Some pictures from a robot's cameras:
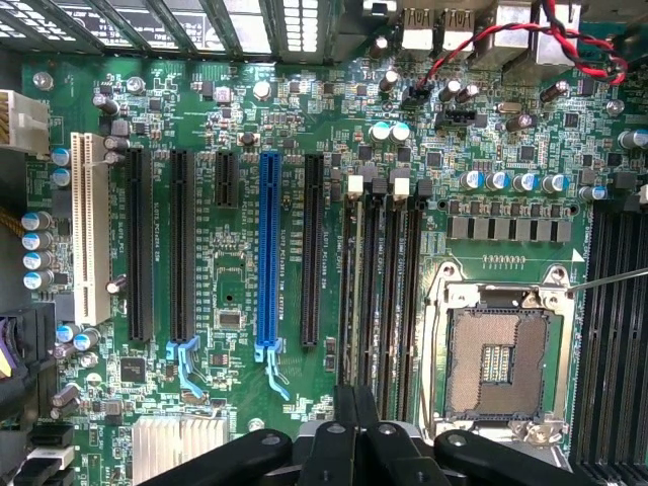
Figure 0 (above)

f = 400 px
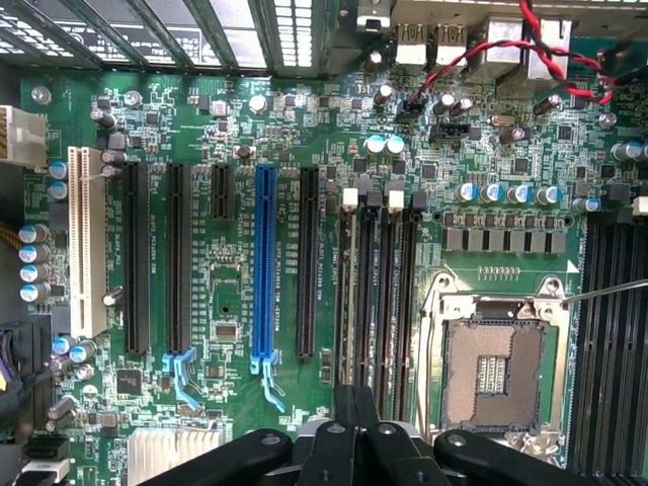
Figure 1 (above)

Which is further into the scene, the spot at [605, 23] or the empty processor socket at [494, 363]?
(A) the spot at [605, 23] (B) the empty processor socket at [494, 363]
B
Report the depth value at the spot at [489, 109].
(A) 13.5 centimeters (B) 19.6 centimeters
B
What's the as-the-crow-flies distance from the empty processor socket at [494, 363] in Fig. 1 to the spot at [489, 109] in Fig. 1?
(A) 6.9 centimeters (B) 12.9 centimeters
B
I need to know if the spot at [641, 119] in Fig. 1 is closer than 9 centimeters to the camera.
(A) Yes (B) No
B
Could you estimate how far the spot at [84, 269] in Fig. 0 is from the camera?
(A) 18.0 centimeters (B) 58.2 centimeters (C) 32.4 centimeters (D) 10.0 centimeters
A
